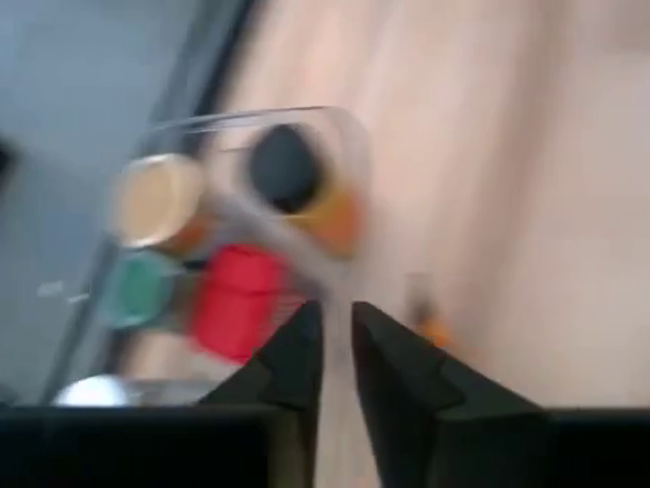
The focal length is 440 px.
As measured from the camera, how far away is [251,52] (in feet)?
1.354

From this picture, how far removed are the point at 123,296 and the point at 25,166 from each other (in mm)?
2069

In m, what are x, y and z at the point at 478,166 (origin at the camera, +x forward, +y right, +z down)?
(0.305, 0.104, -0.053)

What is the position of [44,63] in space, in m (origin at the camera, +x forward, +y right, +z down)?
(2.041, -1.367, -0.879)

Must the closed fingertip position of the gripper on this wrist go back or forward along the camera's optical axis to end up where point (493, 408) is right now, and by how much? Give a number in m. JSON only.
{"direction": "back", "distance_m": 0.051}

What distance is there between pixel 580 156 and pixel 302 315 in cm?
26.0

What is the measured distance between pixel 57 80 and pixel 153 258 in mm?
2209

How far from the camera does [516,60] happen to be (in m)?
0.317

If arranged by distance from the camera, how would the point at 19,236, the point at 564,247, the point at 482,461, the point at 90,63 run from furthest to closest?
the point at 90,63
the point at 19,236
the point at 564,247
the point at 482,461

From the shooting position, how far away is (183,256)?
25.4cm

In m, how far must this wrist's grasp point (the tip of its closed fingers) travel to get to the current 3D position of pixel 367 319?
0.018

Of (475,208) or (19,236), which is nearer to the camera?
(475,208)

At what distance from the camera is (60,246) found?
1.642m

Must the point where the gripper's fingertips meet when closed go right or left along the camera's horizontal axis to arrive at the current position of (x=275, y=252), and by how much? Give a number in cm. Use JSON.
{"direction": "left", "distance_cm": 3.1}

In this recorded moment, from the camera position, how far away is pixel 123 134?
169.4cm

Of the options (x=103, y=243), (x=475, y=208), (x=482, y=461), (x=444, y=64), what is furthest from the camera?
(x=103, y=243)

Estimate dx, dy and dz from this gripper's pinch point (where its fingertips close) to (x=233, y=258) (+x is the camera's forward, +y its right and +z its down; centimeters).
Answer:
(14.2, -5.7, -1.2)

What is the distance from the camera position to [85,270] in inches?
61.26

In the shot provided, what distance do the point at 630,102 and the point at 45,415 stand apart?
0.342m

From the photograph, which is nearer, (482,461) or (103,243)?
(482,461)

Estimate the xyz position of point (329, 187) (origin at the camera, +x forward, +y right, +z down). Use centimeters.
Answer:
(23.1, 0.2, -2.9)

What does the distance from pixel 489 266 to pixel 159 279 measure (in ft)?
0.658

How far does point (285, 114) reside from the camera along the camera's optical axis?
37.6cm

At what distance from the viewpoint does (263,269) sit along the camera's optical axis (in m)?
0.242

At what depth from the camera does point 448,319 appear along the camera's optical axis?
0.928ft

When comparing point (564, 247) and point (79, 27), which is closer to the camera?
point (564, 247)

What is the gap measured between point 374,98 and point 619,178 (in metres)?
0.175
